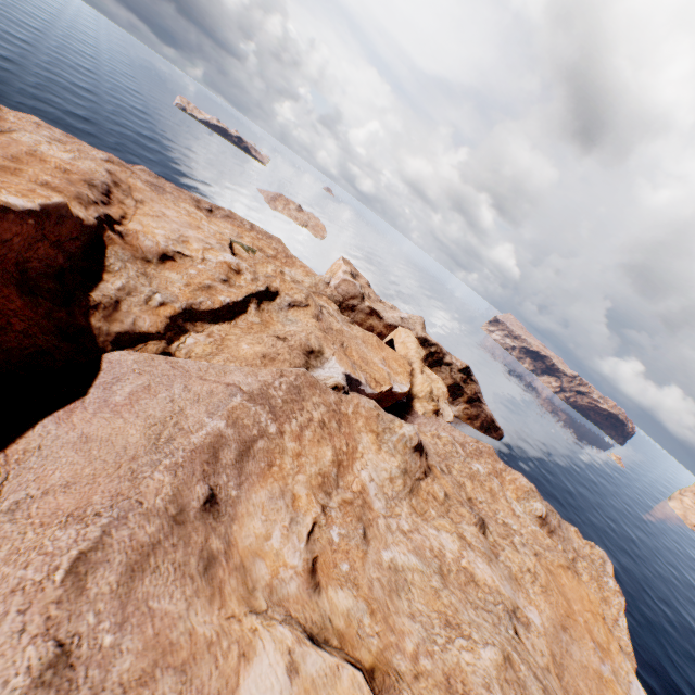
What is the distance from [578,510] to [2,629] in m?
94.3

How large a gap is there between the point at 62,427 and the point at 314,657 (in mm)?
15271

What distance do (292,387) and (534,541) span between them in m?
26.1

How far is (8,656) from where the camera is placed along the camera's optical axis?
915cm

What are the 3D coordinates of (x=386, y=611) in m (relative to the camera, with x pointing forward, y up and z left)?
(17.88, -13.60, -1.98)

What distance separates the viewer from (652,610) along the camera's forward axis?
61.2m

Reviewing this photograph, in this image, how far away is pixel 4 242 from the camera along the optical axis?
54.3 ft

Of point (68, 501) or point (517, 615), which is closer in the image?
point (68, 501)

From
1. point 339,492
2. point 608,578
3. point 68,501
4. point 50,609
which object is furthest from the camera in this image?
point 608,578

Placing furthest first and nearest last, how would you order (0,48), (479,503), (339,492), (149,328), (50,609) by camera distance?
(0,48)
(479,503)
(149,328)
(339,492)
(50,609)

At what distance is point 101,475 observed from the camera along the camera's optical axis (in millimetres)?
15367

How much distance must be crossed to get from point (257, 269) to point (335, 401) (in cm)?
2144

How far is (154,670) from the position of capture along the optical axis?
1053 centimetres

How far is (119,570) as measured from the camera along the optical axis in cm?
1198

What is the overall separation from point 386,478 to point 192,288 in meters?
23.2

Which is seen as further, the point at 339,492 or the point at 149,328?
the point at 149,328

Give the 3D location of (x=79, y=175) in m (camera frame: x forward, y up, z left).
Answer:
(29.05, 14.39, 22.38)

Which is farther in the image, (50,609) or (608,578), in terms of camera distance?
(608,578)

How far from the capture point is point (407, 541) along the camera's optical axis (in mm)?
23016

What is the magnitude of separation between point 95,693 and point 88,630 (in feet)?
5.13

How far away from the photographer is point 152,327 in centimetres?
2586

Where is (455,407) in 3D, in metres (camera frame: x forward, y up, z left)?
(74.50, -12.92, -23.16)

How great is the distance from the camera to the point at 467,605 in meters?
20.5
